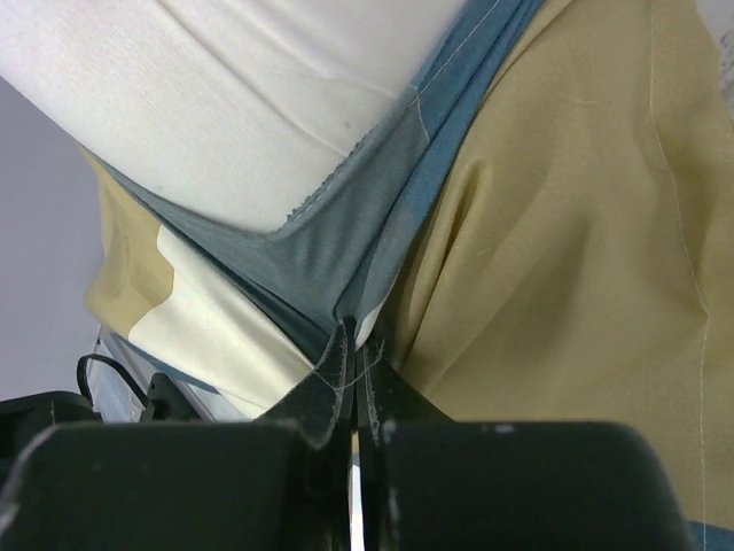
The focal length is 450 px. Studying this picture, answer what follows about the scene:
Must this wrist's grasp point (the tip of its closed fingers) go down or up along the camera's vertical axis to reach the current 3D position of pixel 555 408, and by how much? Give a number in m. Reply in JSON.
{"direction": "down", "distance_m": 0.030}

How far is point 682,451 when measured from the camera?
0.159 m

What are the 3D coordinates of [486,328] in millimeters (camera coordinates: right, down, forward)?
(46, 20, 168)

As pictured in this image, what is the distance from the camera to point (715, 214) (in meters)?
0.155

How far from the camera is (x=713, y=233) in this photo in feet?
0.511

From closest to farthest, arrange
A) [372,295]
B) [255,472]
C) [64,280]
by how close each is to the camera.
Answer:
[255,472] → [372,295] → [64,280]

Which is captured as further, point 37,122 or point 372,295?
point 37,122

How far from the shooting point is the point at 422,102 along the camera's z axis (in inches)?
5.98

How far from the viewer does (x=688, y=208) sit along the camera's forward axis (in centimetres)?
16.0

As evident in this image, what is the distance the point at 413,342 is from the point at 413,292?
0.019m

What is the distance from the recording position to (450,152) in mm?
154

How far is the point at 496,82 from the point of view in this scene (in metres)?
0.156

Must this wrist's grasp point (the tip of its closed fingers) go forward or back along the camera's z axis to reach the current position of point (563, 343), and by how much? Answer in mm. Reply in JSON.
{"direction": "forward", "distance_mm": 23}

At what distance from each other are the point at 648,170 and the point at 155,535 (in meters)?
0.186

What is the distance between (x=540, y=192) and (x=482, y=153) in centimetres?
2.7

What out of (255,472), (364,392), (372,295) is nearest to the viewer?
(255,472)

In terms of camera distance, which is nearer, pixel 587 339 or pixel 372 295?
pixel 372 295

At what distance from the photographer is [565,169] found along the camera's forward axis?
159 mm

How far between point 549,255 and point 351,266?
74mm

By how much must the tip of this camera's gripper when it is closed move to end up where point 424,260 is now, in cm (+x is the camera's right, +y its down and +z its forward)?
(2.3, -2.7, 1.1)

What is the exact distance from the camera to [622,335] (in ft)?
0.549

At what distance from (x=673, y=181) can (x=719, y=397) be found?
0.078 meters

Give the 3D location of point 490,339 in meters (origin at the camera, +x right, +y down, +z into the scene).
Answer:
(0.047, 0.024, 0.169)

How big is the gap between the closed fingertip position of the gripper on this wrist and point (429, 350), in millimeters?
32

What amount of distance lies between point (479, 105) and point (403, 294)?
0.072m

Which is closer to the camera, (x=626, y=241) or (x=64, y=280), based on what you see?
(x=626, y=241)

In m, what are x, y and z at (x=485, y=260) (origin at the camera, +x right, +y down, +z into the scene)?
(0.043, -0.006, 0.161)
